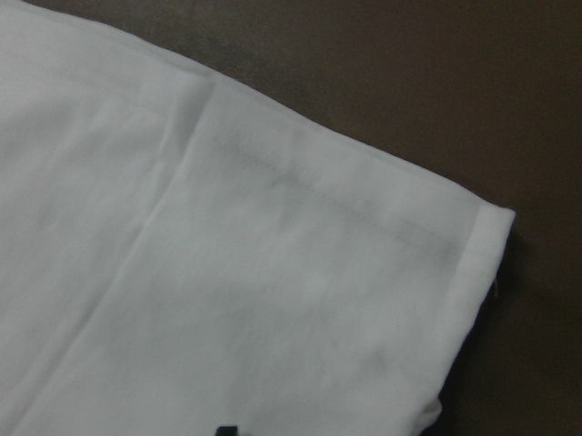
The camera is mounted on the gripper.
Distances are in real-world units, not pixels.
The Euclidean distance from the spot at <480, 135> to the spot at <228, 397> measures 133 millimetres.
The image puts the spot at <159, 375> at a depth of 160 millimetres.
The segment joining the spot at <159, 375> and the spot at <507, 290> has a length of 130 millimetres.
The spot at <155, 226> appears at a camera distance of 171 millimetres.
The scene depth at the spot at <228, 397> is 153 millimetres.
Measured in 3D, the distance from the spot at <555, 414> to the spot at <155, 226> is 157 millimetres.
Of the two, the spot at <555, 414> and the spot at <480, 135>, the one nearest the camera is the spot at <555, 414>.
